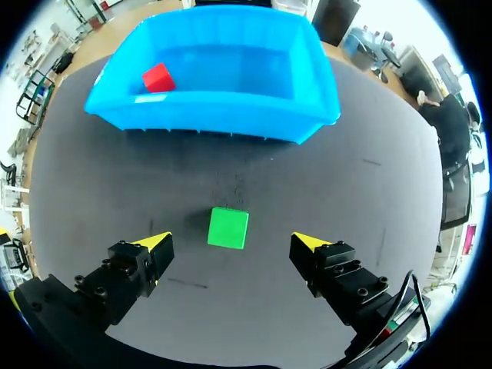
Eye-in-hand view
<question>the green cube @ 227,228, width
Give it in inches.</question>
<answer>In reality, the green cube @ 227,228 is 1.1 inches wide.</answer>
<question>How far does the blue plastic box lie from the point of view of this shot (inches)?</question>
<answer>The picture puts the blue plastic box at a depth of 6.8 inches.</answer>
